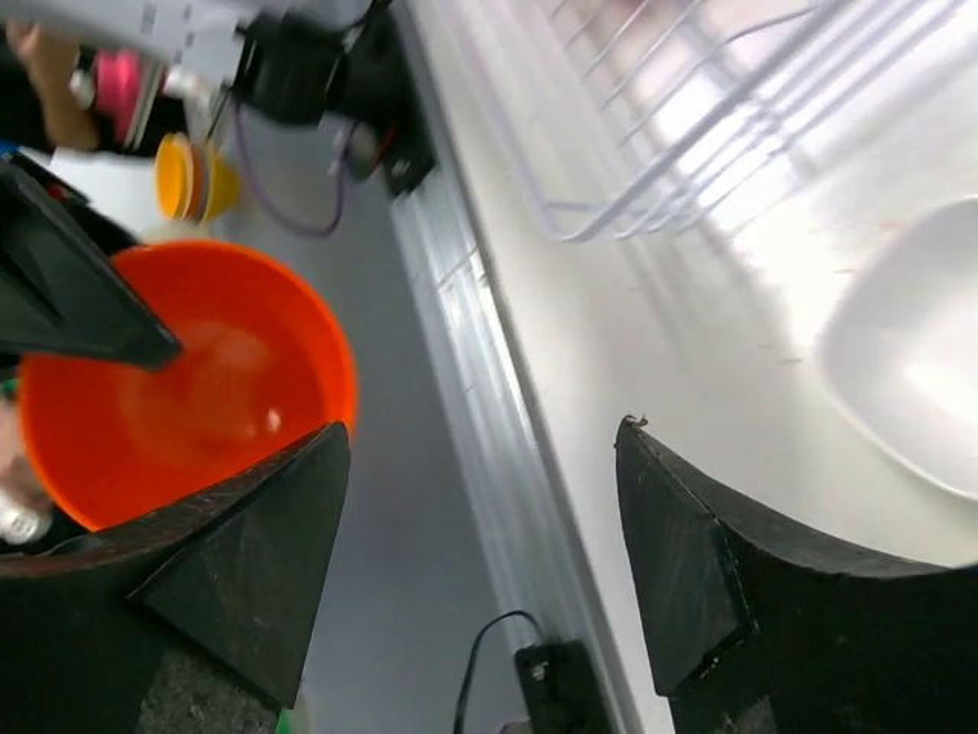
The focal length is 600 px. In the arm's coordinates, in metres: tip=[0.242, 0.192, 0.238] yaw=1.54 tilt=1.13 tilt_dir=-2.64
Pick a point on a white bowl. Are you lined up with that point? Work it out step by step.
White bowl: at (897, 344)
Spot straight below the gripper: (823, 405)
Gap right in the image ≈ 0.036 m
Gap up in the image ≈ 0.029 m
Image right, in the arm's axes = (cos(yaw), sin(yaw)) = (cos(1.54), sin(1.54)) = (0.031, 1.000)
Image up, in the arm's axes = (-sin(yaw), cos(yaw)) = (-1.000, 0.031)
Move = gap right * image right + gap up * image up = 0.036 * (0.031, 1.000) + 0.029 * (-1.000, 0.031) = (-0.028, 0.037) m
New position = tip + move = (0.242, 0.192) + (-0.028, 0.037) = (0.214, 0.229) m
Length of the move = sqrt((-0.028)^2 + 0.037^2) = 0.046 m
Lined up (within 0.02 m)? 0.046 >= 0.02, so no
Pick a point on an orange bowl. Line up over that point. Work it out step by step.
Orange bowl: at (124, 439)
Spot straight below the gripper: (823, 405)
Gap right in the image ≈ -0.151 m
Gap up in the image ≈ -0.010 m
Image right, in the arm's axes = (cos(yaw), sin(yaw)) = (cos(1.54), sin(1.54)) = (0.031, 1.000)
Image up, in the arm's axes = (-sin(yaw), cos(yaw)) = (-1.000, 0.031)
Move = gap right * image right + gap up * image up = -0.151 * (0.031, 1.000) + (-0.010) * (-1.000, 0.031) = (0.005, -0.151) m
New position = tip + move = (0.242, 0.192) + (0.005, -0.151) = (0.247, 0.041) m
Length of the move = sqrt(0.005^2 + (-0.151)^2) = 0.151 m
Lined up before the move (within 0.02 m)? 0.151 >= 0.02, so no
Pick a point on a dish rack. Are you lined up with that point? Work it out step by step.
Dish rack: at (647, 115)
Spot straight below the gripper: (823, 405)
Gap right in the image ≈ -0.098 m
Gap up in the image ≈ 0.177 m
Image right, in the arm's axes = (cos(yaw), sin(yaw)) = (cos(1.54), sin(1.54)) = (0.031, 1.000)
Image up, in the arm's axes = (-sin(yaw), cos(yaw)) = (-1.000, 0.031)
Move = gap right * image right + gap up * image up = -0.098 * (0.031, 1.000) + 0.177 * (-1.000, 0.031) = (-0.180, -0.093) m
New position = tip + move = (0.242, 0.192) + (-0.180, -0.093) = (0.062, 0.099) m
Length of the move = sqrt((-0.180)^2 + (-0.093)^2) = 0.203 m
Lined up (within 0.02 m)? 0.203 >= 0.02, so no
